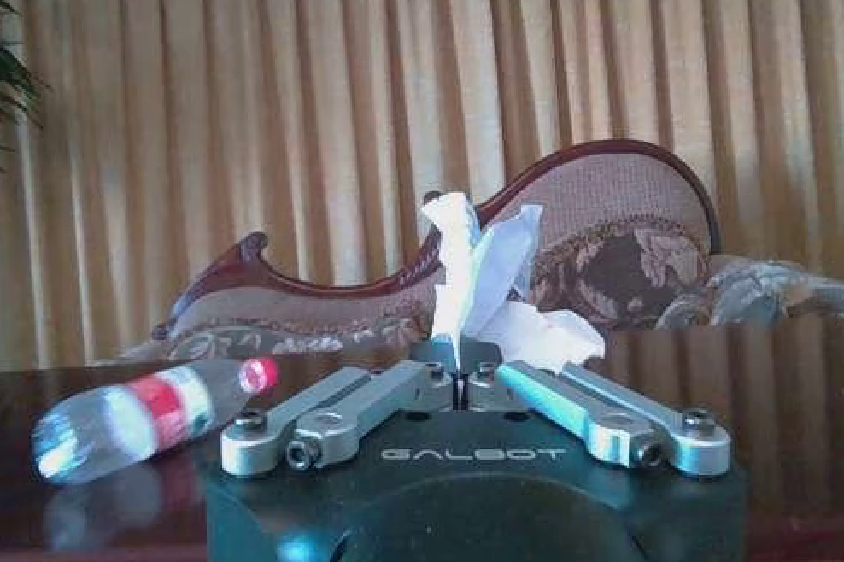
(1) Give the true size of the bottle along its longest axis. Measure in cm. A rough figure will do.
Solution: 22
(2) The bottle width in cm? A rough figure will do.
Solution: 6
